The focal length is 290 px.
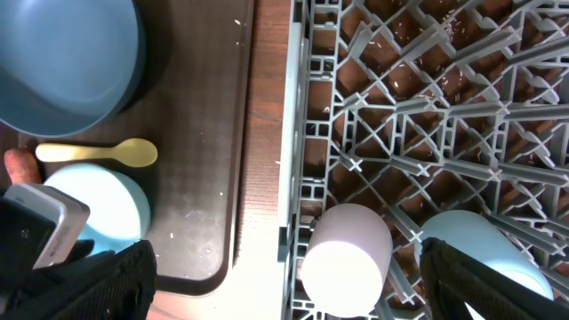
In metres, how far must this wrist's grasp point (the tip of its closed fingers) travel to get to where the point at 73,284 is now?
0.06

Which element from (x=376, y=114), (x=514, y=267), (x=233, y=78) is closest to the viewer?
(x=514, y=267)

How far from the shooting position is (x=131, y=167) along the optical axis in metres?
0.34

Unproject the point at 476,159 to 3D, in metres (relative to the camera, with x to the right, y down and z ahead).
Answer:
(0.202, 0.001, 0.296)

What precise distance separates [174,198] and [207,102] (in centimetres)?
12.0

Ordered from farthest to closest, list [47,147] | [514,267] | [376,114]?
[47,147]
[376,114]
[514,267]

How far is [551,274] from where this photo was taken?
0.29 meters

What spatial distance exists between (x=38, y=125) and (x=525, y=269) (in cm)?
45.8

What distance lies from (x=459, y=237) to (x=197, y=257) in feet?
0.91

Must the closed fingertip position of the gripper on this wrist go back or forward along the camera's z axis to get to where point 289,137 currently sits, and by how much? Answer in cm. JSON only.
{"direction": "forward", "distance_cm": 13.0}

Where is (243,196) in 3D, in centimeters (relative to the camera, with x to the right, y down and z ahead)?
(-4.5, 4.5, 33.6)

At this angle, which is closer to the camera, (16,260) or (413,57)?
(16,260)

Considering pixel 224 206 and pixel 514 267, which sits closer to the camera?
pixel 514 267

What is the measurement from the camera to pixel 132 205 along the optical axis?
302 millimetres

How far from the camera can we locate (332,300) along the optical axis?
204 millimetres

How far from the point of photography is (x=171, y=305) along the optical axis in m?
0.36

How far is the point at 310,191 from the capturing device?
31.4cm

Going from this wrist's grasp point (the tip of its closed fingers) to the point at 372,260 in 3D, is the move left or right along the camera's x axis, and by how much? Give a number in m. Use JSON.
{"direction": "right", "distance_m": 0.062}

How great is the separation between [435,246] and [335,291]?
0.14 meters

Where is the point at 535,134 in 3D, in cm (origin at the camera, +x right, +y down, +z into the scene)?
(25.3, -2.4, 28.5)

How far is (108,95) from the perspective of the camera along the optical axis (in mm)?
335

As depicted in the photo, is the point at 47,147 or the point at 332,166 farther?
the point at 47,147

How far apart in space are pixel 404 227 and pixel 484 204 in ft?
0.37

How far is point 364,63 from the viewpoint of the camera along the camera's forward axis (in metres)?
0.30

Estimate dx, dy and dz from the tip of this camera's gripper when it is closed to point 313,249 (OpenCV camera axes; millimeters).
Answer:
(23, 31, 114)

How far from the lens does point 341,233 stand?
0.702 feet

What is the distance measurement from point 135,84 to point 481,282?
33.2 cm
